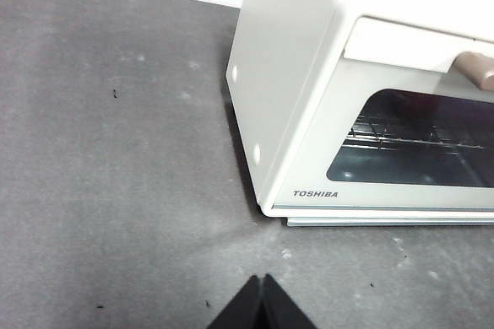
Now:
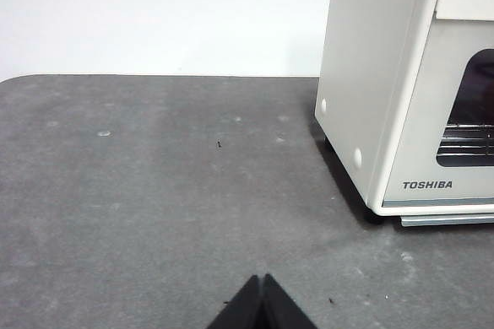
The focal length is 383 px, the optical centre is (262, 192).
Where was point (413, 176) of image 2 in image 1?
[303, 186]
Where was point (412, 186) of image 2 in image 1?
[301, 194]
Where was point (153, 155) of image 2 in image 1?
[31, 102]
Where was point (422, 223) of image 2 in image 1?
[306, 224]
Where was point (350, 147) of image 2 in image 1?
[252, 140]
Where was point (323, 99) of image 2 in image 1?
[235, 66]
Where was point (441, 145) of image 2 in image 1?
[333, 161]
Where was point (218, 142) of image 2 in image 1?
[113, 91]
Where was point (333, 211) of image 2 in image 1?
[227, 197]
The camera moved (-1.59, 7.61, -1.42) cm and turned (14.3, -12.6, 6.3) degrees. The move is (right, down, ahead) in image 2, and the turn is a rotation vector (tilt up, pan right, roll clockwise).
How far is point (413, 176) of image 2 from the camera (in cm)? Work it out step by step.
Match in image 1: (303, 186)
Lens distortion: small
Without the rotation = (303, 186) rotated by (-14.3, 12.6, -6.3) degrees = (399, 276)
Disparity in y = 276 − 176 = 100 px
Pixels from centre = 276 − 192 = 84 px
Depth = (focal length × move down − pixels from centre × move ahead) / disparity = (383 × 7.61 − 84 × (-1.42)) / 100 = (2914.63 − (-119.28)) / 100 = 3033.91 / 100 = 30.3 cm
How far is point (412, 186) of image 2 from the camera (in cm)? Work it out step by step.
Match in image 1: (301, 194)
Lens distortion: small
Without the rotation = (301, 194) rotated by (-14.3, 12.6, -6.3) degrees = (398, 285)
Disparity in y = 285 − 186 = 99 px
Pixels from centre = 285 − 192 = 93 px
Depth = (focal length × move down − pixels from centre × move ahead) / disparity = (383 × 7.61 − 93 × (-1.42)) / 99 = (2914.63 − (-132.06)) / 99 = 3046.69 / 99 = 30.8 cm
